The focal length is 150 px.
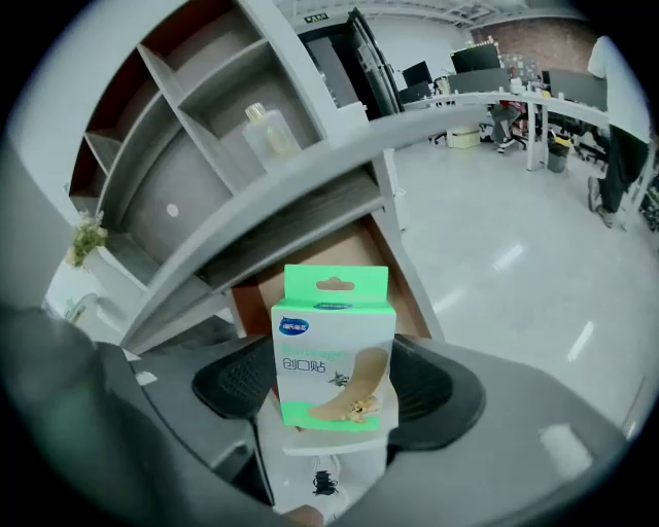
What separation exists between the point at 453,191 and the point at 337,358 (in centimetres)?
162.5

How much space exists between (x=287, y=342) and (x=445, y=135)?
11.501ft

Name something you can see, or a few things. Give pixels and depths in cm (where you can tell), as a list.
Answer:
- small green-and-white plaster box (336,360): 7.9 cm
- open drawer (346,251)

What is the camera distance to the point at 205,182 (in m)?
0.389

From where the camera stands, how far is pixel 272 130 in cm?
17.4

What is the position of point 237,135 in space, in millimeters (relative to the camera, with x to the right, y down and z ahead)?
(-273, -361, 335)

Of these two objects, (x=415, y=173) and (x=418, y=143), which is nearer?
(x=415, y=173)

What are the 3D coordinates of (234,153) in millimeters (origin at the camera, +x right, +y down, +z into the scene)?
(-292, -319, 366)

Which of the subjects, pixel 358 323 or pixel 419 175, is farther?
pixel 419 175

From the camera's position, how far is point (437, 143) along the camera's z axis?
1.995 metres

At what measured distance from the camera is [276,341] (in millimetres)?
79

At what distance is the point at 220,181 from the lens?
1.319 feet

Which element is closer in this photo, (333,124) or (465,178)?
(333,124)

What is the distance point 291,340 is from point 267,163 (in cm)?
24.4

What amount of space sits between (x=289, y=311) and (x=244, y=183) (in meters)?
0.480

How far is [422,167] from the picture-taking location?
5.182 feet

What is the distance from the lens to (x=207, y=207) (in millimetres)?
439

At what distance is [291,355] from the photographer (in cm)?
7.9
